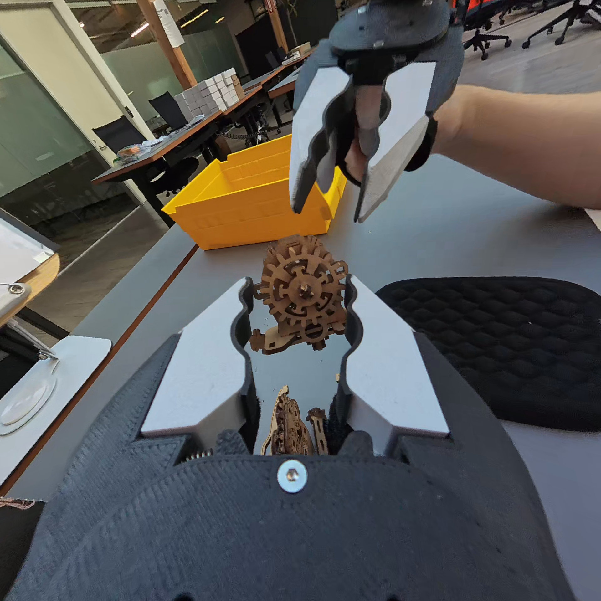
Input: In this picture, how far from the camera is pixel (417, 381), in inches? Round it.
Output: 3
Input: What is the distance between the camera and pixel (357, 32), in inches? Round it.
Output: 6
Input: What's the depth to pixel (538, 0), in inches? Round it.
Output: 143
